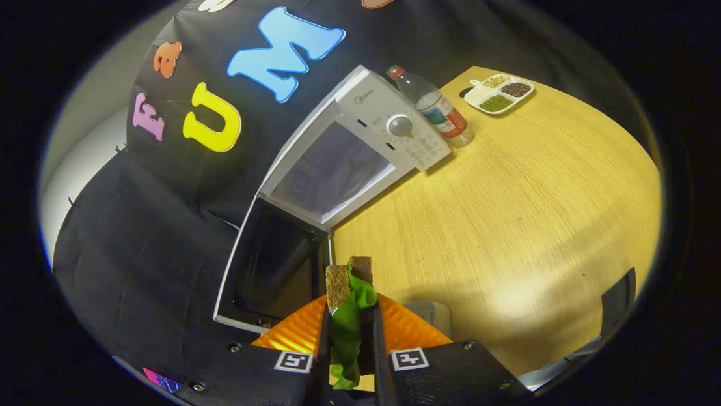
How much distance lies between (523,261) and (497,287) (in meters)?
0.05

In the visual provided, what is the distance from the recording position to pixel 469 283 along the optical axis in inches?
9.21

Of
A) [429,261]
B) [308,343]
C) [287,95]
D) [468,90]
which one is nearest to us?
[308,343]

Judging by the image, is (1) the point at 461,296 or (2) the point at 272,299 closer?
(1) the point at 461,296

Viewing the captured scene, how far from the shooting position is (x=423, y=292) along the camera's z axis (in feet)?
0.92

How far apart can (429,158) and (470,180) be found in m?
0.09

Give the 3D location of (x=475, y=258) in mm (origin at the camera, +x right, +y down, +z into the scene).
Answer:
(155, 83, 247)

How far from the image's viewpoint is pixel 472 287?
8.98 inches

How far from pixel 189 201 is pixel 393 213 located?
1.08 m

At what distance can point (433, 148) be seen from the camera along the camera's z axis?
36.0 cm

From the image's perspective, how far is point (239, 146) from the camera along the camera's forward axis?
0.73 m

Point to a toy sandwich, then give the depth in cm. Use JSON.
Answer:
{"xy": [346, 296], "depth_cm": 12.0}

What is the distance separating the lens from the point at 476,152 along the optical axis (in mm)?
339

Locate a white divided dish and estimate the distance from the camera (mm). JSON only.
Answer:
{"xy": [499, 92], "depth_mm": 335}

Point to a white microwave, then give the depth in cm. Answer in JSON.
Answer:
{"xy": [385, 123], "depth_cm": 32.3}

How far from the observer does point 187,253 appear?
74.9 centimetres

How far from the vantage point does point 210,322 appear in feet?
2.11

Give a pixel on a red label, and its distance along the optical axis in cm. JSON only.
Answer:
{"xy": [451, 126], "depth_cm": 34.3}

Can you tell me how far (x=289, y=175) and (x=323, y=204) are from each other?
5.04 inches

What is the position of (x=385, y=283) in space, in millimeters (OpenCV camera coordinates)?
(45, 160, 344)

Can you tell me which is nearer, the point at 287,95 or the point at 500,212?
the point at 500,212

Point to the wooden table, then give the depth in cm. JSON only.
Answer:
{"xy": [515, 217], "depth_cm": 22.7}
